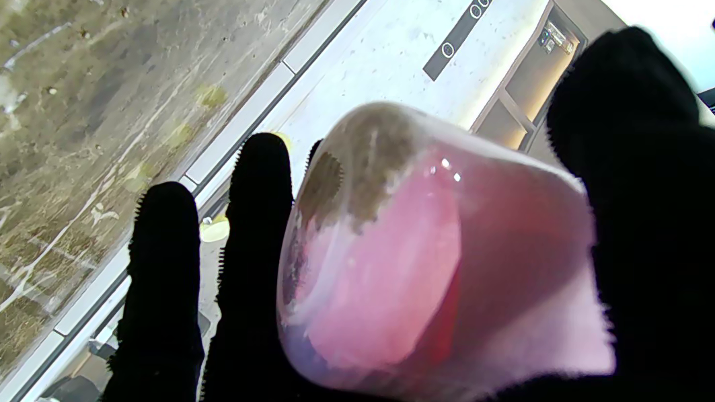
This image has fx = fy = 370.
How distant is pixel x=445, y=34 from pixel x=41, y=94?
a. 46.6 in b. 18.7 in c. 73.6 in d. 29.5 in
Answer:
d. 29.5 in
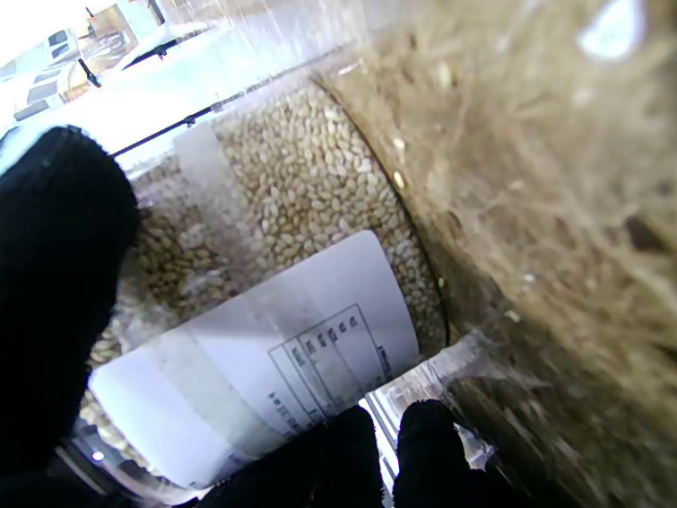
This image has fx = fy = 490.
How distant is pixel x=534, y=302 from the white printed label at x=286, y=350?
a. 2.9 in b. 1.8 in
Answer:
b. 1.8 in
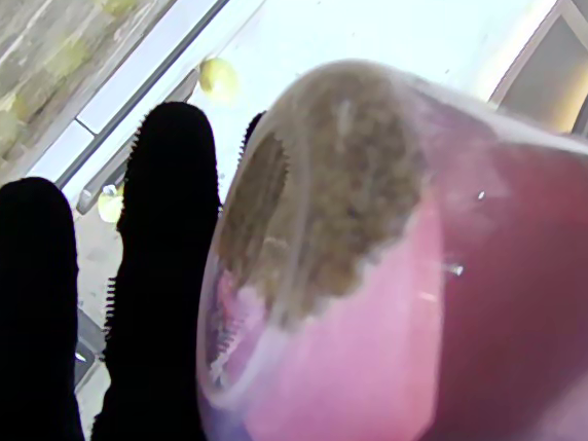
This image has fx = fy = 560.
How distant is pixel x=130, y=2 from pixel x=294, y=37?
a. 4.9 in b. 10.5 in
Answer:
b. 10.5 in
